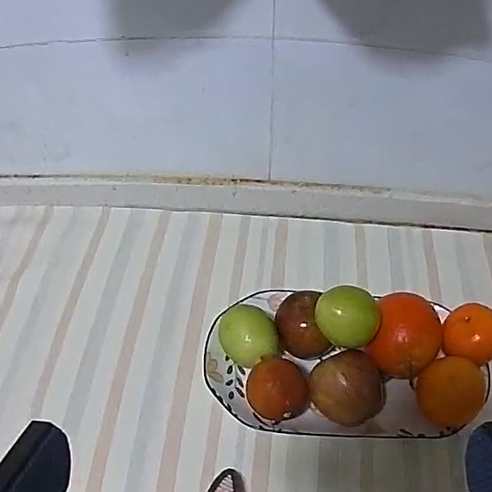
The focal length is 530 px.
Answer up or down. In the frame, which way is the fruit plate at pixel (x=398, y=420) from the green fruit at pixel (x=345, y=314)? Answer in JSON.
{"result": "down"}

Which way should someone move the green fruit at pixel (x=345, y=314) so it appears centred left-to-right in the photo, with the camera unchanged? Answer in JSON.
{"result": "left"}

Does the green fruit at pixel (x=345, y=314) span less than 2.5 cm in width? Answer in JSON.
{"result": false}

